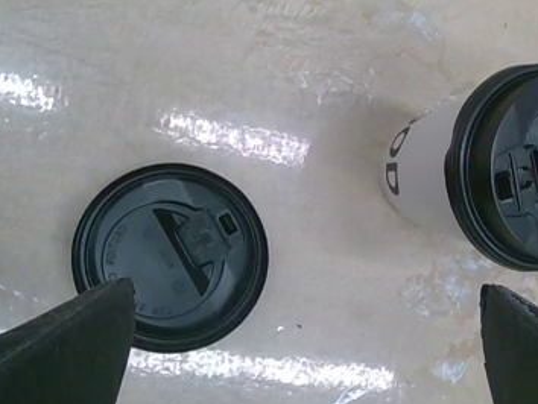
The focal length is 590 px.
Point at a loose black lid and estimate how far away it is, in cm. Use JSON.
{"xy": [170, 258], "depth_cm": 29.8}
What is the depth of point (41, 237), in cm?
28.9
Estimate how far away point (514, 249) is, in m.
0.242
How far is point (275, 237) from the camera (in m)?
0.329
